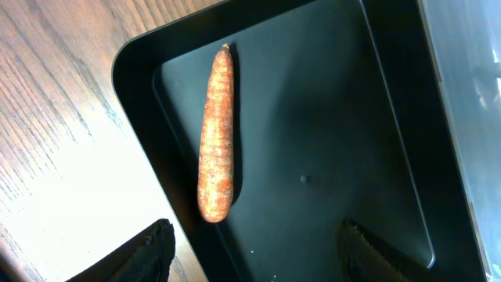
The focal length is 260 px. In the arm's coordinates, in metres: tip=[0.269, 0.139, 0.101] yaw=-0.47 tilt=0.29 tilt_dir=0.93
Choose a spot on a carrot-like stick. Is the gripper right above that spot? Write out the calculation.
Carrot-like stick: at (214, 189)
Spot straight below the gripper: (243, 160)
Offset right in the image ≈ -0.022 m
Offset up in the image ≈ -0.014 m
Image right, in the arm's axes = (cos(yaw), sin(yaw)) = (cos(-0.47), sin(-0.47)) = (0.892, -0.453)
Image up, in the arm's axes = (-sin(yaw), cos(yaw)) = (0.453, 0.892)
Move = offset right * image right + offset up * image up = -0.022 * (0.892, -0.453) + (-0.014) * (0.453, 0.892) = (-0.026, -0.003) m
Goal = tip + move = (0.269, 0.139) + (-0.026, -0.003) = (0.243, 0.136) m
Length of the move = sqrt((-0.026)^2 + (-0.003)^2) = 0.026 m
Lined up (within 0.02 m)? 0.026 >= 0.02, so no
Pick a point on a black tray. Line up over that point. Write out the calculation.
Black tray: at (317, 131)
Spot straight below the gripper: (243, 160)
Offset right in the image ≈ 0.058 m
Offset up in the image ≈ 0.024 m
Image right, in the arm's axes = (cos(yaw), sin(yaw)) = (cos(-0.47), sin(-0.47)) = (0.892, -0.453)
Image up, in the arm's axes = (-sin(yaw), cos(yaw)) = (0.453, 0.892)
Move = offset right * image right + offset up * image up = 0.058 * (0.892, -0.453) + 0.024 * (0.453, 0.892) = (0.063, -0.005) m
Goal = tip + move = (0.269, 0.139) + (0.063, -0.005) = (0.332, 0.134) m
Length of the move = sqrt(0.063^2 + (-0.005)^2) = 0.063 m
Lined up before moving (within 0.02 m)? 0.063 >= 0.02, so no
